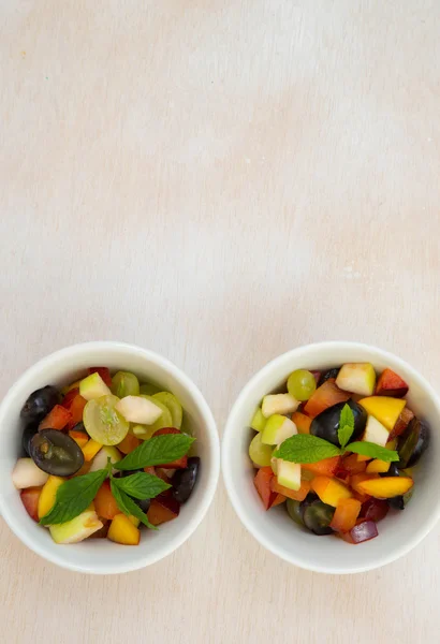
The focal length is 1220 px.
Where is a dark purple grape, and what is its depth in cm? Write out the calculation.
Location: (333, 420)
Edges: (310, 430), (366, 414)
Apparent size = √((366 − 310)² + (430 − 414)²) = 58 px
True size ≈ 2.8 cm
Distance = focal length × true size / apparent size = 1220 × 2.8 / 58 = 58.9 cm
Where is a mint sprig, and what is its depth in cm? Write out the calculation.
Location: (120, 486)
Edges: (40, 522), (194, 439)
Apparent size = √((194 − 40)² + (522 − 439)²) = 175 px
True size ≈ 8.3 cm
Distance = focal length × true size / apparent size = 1220 × 8.3 / 175 = 57.9 cm
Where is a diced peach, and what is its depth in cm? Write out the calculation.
Location: (386, 486)
Edges: (360, 488), (413, 484)
Apparent size = √((413 − 360)² + (488 − 484)²) = 53 px
True size ≈ 2.6 cm
Distance = focal length × true size / apparent size = 1220 × 2.6 / 53 = 59.8 cm
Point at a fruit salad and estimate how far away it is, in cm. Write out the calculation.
Location: (104, 457)
Edges: (14, 468), (190, 447)
Apparent size = √((190 − 14)² + (468 − 447)²) = 177 px
True size ≈ 8.6 cm
Distance = focal length × true size / apparent size = 1220 × 8.6 / 177 = 59.3 cm
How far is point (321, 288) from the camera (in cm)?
67.9
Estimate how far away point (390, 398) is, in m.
0.60
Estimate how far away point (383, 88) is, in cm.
70.7
